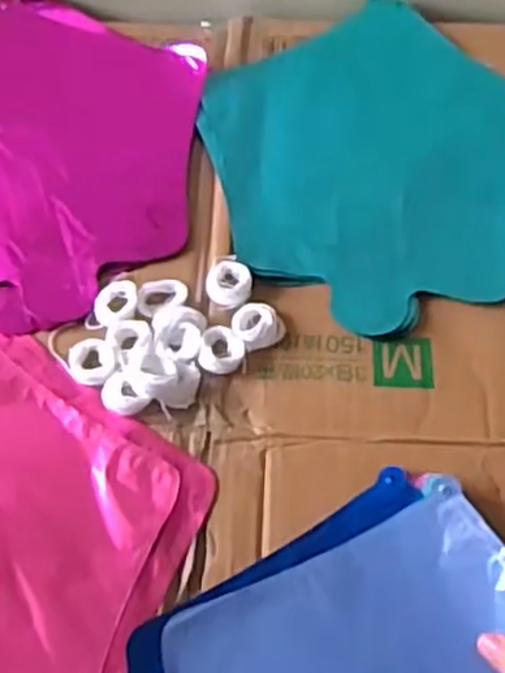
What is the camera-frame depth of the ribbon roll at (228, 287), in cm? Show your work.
Edges: (228, 256), (228, 310)
True span across the line of sight: about 3.1 cm
Span in the image = 310 - 256 = 54 px
Focal length: about 860 px
Distance = focal length * true span / span in the image = 860 * 3.1 / 54 = 49.4 cm
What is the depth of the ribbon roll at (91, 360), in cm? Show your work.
Edges: (65, 362), (117, 362)
True span across the line of sight: about 2.9 cm
Span in the image = 117 - 65 = 52 px
Distance = focal length * true span / span in the image = 860 * 2.9 / 52 = 48.0 cm
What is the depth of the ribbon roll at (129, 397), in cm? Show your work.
Edges: (106, 381), (140, 414)
True span across the line of sight: about 2.6 cm
Span in the image = sqrt((140 - 106)^2 + (414 - 381)^2) = 47 px
Distance = focal length * true span / span in the image = 860 * 2.6 / 47 = 47.6 cm
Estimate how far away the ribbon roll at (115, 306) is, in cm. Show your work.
Edges: (115, 279), (115, 324)
True span across the line of sight: about 2.5 cm
Span in the image = 324 - 279 = 45 px
Distance = focal length * true span / span in the image = 860 * 2.5 / 45 = 47.8 cm
